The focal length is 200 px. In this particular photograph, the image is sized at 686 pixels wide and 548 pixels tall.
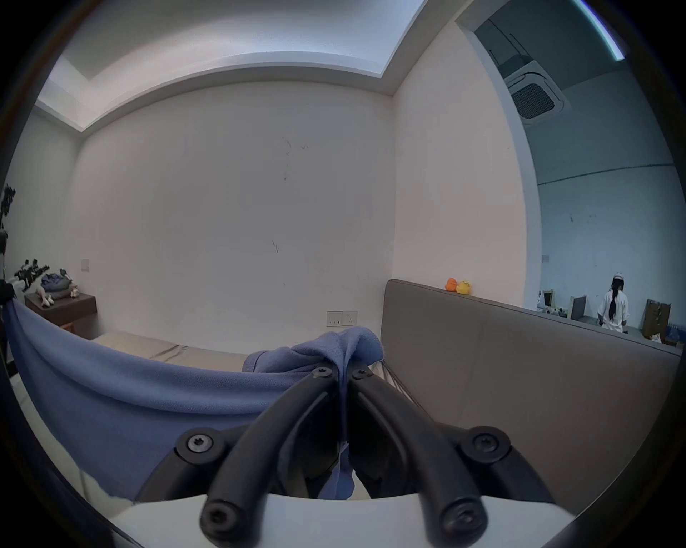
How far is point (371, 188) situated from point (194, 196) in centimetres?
105.3

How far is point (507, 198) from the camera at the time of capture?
0.415m

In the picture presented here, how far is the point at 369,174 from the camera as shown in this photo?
3.646ft

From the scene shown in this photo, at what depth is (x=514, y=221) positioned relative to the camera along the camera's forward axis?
0.399 m

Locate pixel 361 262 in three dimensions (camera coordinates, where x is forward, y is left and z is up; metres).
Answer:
(1.139, -0.104, 0.067)

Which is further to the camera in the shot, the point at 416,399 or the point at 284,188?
the point at 284,188

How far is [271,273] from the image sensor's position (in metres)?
1.049

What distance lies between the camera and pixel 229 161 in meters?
0.945

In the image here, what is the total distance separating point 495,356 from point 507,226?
0.347 metres

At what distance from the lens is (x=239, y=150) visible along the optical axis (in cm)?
95.1

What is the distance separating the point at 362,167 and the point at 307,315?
36.18 inches

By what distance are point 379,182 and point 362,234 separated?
1.122 ft

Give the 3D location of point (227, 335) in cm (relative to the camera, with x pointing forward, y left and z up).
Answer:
(101.6, 66.5, -35.4)

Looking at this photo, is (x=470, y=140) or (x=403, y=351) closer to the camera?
(x=470, y=140)

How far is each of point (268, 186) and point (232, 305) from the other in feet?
2.269

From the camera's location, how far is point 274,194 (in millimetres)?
1019

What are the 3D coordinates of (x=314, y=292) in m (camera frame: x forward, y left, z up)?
(1.102, 0.158, -0.101)

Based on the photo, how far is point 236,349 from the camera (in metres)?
1.030

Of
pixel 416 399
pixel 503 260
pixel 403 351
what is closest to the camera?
pixel 503 260

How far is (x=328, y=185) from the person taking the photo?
1073 mm

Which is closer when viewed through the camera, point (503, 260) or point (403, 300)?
point (503, 260)

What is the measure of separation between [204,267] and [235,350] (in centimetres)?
51.4

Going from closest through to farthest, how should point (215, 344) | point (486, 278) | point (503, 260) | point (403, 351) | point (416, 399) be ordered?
point (503, 260), point (486, 278), point (416, 399), point (403, 351), point (215, 344)
